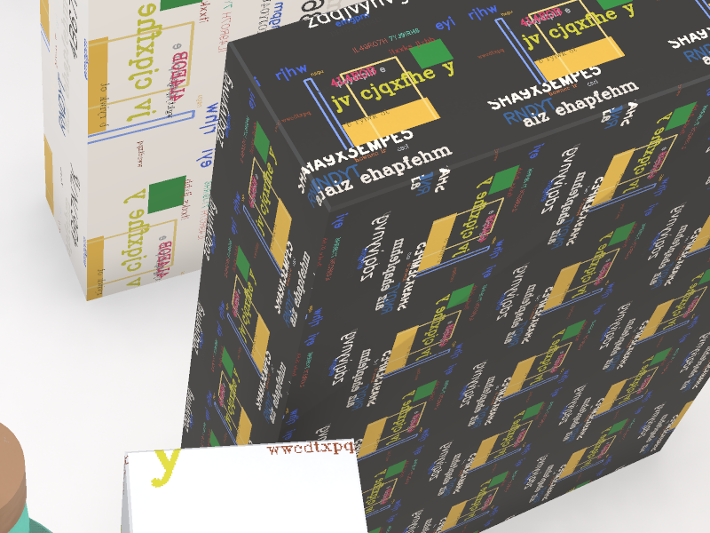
> Determine the distance from the point at [43, 75] to the point at [227, 150].
[A] 6.2 in
[B] 14.7 in
[C] 9.6 in
C
> Would you say the point at [43, 75] or the point at [431, 426] is farther from the camera?
[A] the point at [43, 75]
[B] the point at [431, 426]
A
> Ranking the point at [288, 421] and the point at [73, 348] by distance from the camera, which comes out farther?
[A] the point at [73, 348]
[B] the point at [288, 421]
A
> Quick one: depth of the point at [443, 512]?
[A] 52.4 in
[B] 24.3 in
[C] 113.1 in
B
> distance camera the point at [227, 150]
[A] 32.3 in
[B] 17.0 in
B
